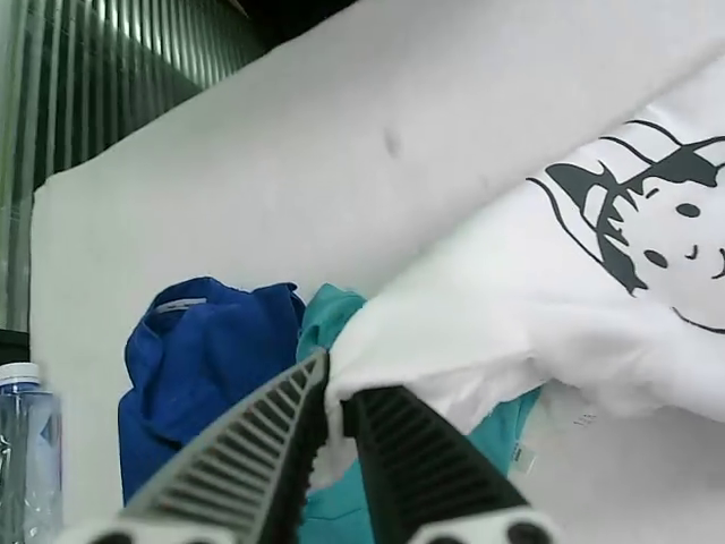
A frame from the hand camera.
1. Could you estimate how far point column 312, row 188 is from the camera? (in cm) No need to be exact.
40
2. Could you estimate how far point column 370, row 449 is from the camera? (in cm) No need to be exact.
10
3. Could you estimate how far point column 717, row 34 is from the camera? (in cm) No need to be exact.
29
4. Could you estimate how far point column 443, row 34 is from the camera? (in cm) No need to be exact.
38
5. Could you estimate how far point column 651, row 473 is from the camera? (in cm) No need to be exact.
26
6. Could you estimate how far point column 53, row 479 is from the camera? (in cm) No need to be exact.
43
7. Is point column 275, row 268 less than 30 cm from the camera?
no
